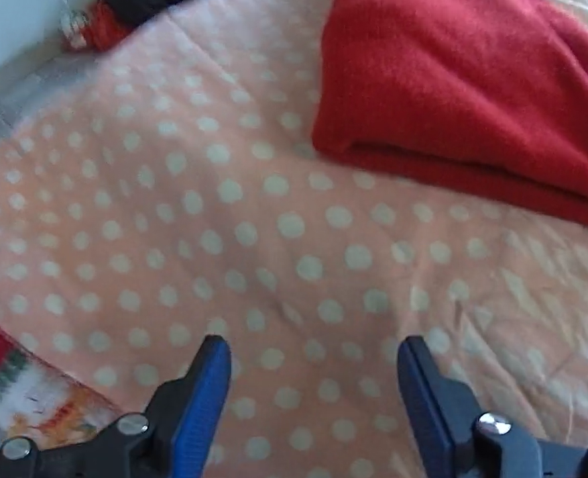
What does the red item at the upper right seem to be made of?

Soft, fuzzy fabric

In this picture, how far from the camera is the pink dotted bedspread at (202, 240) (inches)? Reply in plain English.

About 6.9 inches from the camera.

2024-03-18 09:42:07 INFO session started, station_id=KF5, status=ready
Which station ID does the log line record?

The log line records the station ID KF5.

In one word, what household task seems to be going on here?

Folding

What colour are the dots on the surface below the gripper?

Off-white

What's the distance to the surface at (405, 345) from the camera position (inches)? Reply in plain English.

Estimated at 4.1 inches.

